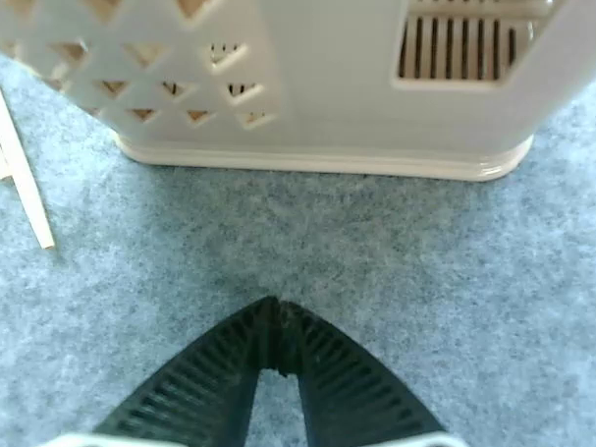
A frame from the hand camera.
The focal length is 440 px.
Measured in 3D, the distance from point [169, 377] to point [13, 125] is thirteen centimetres.
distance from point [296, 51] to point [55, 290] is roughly twelve centimetres
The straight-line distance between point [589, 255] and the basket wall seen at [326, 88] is ten centimetres.
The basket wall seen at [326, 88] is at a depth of ten centimetres.
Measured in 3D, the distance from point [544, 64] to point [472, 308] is eight centimetres.
